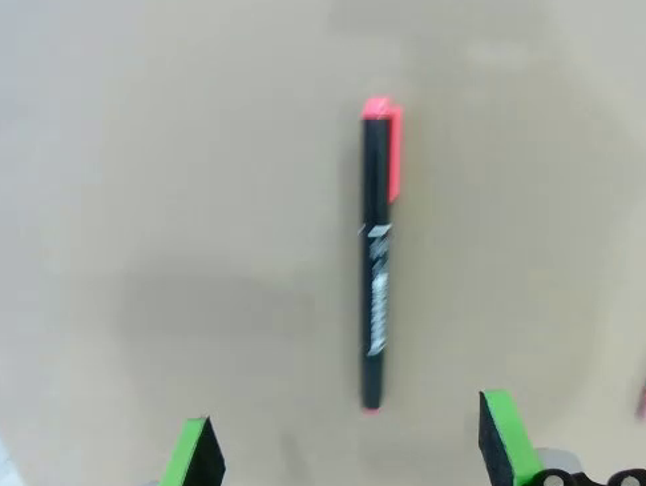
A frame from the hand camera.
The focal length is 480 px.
1. Which is more close to camera, the dark pen located at [375, 296] or the point at [247, 374]?
A. the point at [247, 374]
B. the dark pen located at [375, 296]
B
2. Tell me: the point at [419, 57] or the point at [388, 298], which is nearer the camera?
A. the point at [419, 57]
B. the point at [388, 298]
A
3. How far would I have to move to get from the dark pen located at [375, 296] to the point at [419, 57] in a straight line?
A. 0.046 meters
B. 0.196 meters
C. 0.022 meters
D. 0.095 meters
D
4. For this image, determine the depth of the point at [622, 424].
A. 1.306 meters
B. 0.368 meters
C. 0.693 meters
D. 0.195 meters
D
5. So how far is the point at [65, 396] from the point at [622, 424]?
A. 0.326 meters
B. 0.192 meters
A
6. Give the depth of the point at [456, 55] relative to the camera.
A. 0.298 meters
B. 0.167 meters
B
7. which is deeper the point at [65, 396] or the point at [439, 97]
A. the point at [65, 396]
B. the point at [439, 97]
A
8. What is the distance between the point at [456, 55] and the point at [439, 97], measured point to point (m)?
0.018 meters
